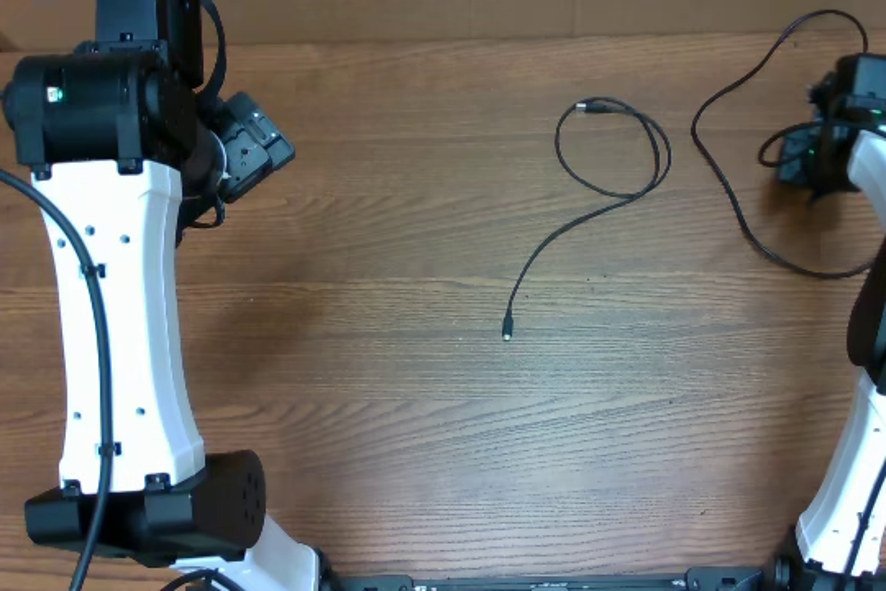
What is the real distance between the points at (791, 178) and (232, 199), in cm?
65.4
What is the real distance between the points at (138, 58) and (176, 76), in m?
0.032
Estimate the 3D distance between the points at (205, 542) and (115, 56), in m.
0.274
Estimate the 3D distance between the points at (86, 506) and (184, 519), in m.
0.087
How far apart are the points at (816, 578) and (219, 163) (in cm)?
61.0
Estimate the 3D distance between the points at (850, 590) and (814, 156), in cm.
47.0
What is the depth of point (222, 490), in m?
0.438
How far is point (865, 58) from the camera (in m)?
0.783
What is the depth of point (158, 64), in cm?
42.0
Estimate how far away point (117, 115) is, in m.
0.393
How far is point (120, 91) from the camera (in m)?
0.393
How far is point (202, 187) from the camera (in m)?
0.538
